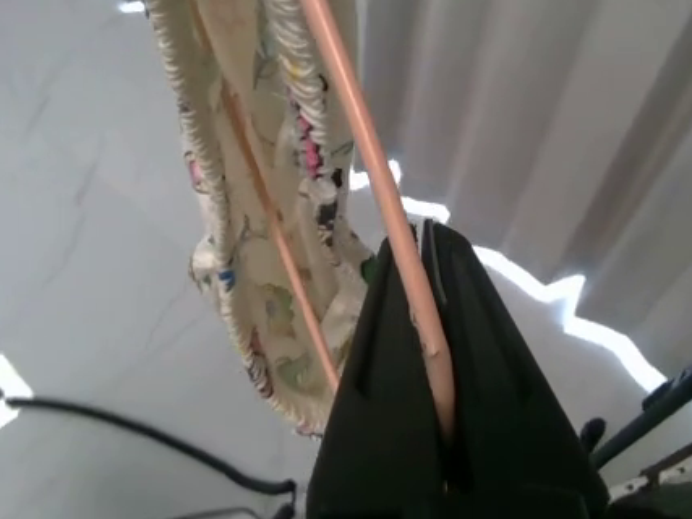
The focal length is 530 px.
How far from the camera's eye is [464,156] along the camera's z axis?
130.1 cm

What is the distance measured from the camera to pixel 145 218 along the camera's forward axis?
1.459 meters

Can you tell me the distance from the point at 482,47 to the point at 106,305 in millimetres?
1055

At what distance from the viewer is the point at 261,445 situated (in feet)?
3.633

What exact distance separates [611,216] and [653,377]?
42.1cm

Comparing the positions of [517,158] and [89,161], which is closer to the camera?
[517,158]

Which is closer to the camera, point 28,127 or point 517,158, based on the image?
point 517,158

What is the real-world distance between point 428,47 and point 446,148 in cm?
25.7

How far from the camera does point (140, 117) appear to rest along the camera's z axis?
1.703m

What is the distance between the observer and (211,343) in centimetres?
124.5

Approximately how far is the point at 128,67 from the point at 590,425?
5.966ft

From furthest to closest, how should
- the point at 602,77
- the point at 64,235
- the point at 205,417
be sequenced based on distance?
the point at 64,235 > the point at 205,417 > the point at 602,77

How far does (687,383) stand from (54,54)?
212.1 cm

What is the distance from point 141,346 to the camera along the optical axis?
1234 mm

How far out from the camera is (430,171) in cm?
142.2

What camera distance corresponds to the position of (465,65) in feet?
3.747

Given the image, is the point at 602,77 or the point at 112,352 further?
the point at 112,352

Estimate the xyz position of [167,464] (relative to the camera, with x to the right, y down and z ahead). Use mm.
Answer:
(-361, 415, 1080)

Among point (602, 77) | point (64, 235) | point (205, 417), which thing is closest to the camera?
point (602, 77)

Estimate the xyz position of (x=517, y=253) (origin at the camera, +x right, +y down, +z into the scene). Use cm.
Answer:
(45.2, -1.5, 135.9)

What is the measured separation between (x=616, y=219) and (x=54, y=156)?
1.547 meters

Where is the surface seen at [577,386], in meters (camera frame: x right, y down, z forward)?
(0.542, 0.298, 1.197)

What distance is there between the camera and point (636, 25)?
2.768 feet
